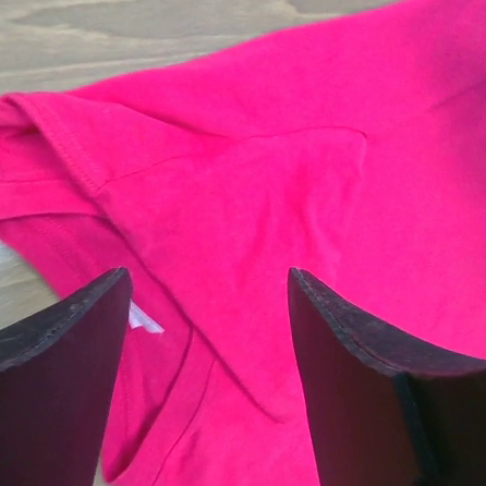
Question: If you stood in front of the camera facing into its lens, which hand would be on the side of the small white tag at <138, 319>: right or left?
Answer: right

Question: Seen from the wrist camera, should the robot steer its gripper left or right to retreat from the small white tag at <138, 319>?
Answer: right

